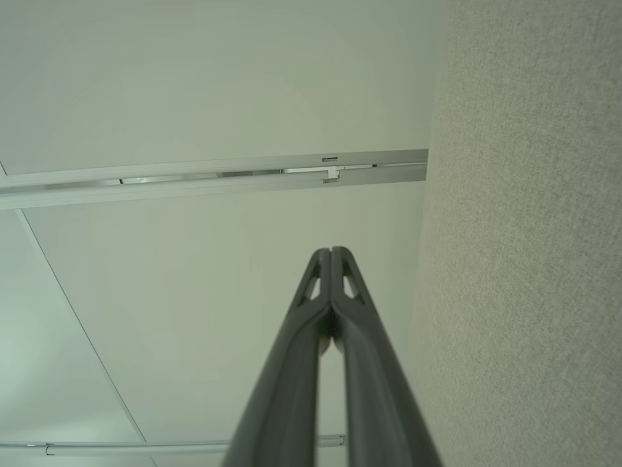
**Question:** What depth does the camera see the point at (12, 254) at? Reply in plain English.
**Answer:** The distance between the lens and the point at (12, 254) is 72.7 cm.

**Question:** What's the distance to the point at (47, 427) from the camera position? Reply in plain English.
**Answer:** The point at (47, 427) has a depth from the camera of 98.0 cm.

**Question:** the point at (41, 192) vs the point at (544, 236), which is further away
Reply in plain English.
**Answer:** Seen from the camera, of the point at (41, 192) and the point at (544, 236) the further one is the point at (41, 192).

